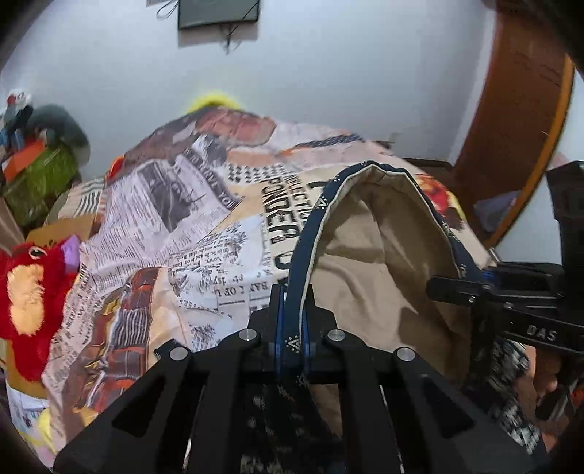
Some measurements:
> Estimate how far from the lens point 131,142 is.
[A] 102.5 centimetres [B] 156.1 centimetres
[A]
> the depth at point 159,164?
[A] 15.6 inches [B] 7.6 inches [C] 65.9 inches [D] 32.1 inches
[A]
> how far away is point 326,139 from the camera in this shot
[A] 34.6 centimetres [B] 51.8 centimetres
[B]
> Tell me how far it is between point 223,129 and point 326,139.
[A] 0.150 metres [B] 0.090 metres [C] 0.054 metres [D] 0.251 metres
[D]
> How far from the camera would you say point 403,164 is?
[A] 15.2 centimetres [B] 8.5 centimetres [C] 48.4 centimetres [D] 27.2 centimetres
[C]
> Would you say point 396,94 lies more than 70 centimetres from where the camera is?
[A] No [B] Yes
[B]
